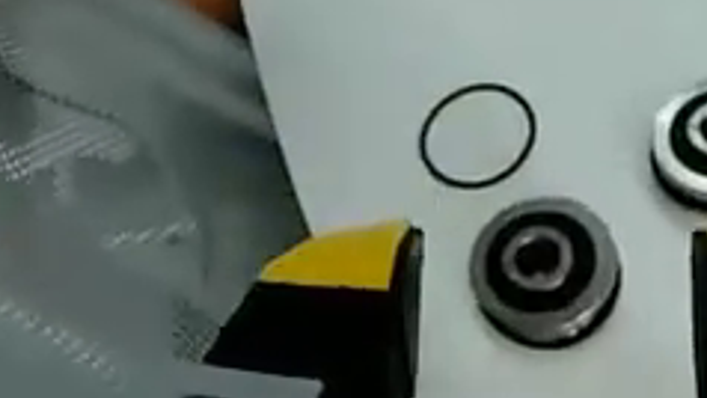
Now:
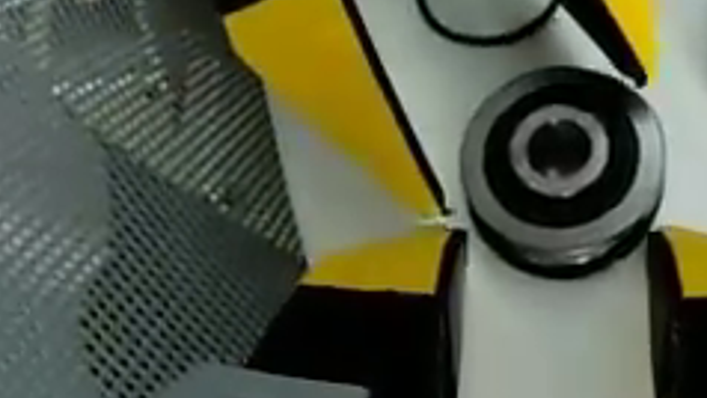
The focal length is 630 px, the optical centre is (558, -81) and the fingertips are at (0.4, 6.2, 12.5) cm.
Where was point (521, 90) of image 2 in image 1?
[507, 219]
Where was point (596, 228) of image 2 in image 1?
[575, 309]
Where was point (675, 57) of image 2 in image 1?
[624, 176]
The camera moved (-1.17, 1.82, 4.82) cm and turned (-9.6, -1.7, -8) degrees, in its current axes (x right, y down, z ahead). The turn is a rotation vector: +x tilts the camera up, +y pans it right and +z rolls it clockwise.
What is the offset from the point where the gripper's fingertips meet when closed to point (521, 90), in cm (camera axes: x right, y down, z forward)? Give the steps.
Match in image 1: (507, 219)
Lens distortion: too large to triangulate
Estimated depth: about 13.1 cm
Right of the camera = (x - centre x) * depth / focal length = (521 - 558) * 13.1 / 630 = -0.8 cm
Down from the camera = (y - centre y) * depth / focal length = (90 - (-81)) * 13.1 / 630 = 3.6 cm
Offset = (right, down, depth) - fingertips = (-0.8, 3.6, 13.1) - (0.4, 6.2, 12.5) = (-1.2, -2.6, 0.6) cm
Would closing now pinch that exact spot? no
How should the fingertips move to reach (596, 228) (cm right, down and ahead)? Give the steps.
Match in image 1: (575, 309)
Lens distortion: too large to triangulate
Estimated depth: about 10.8 cm
Right of the camera: about 0.7 cm
Down from the camera: about 5.8 cm
Offset = (right, down, depth) - fingertips = (0.7, 5.8, 10.8) - (0.4, 6.2, 12.5) = (0.3, -0.4, -1.7) cm
Would closing now pinch that exact spot? yes
